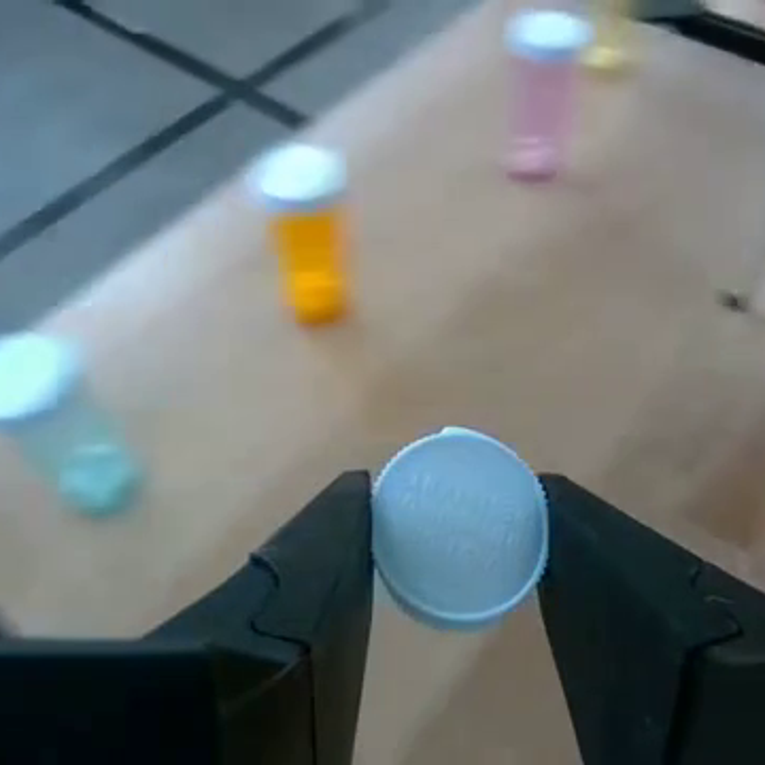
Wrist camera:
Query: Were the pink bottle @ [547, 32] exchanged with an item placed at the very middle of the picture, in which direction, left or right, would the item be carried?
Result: right
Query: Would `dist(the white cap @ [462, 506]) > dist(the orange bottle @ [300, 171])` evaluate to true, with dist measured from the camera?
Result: no
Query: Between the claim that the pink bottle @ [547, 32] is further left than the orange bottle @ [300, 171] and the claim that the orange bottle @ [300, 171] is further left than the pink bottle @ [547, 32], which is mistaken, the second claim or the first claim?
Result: the first claim
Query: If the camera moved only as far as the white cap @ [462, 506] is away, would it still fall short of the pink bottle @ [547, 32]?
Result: yes
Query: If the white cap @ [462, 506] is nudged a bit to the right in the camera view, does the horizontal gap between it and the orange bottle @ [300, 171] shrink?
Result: no
